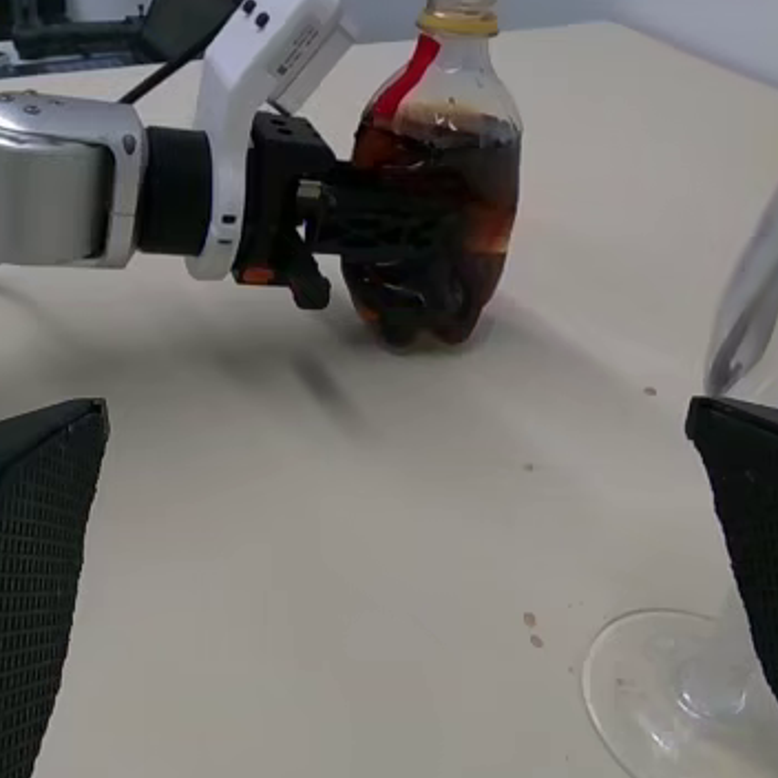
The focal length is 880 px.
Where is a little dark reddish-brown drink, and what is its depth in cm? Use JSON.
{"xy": [440, 131], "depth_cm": 33.9}
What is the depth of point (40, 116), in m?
0.302
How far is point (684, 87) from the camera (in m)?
0.757
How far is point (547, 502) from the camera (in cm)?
32.6
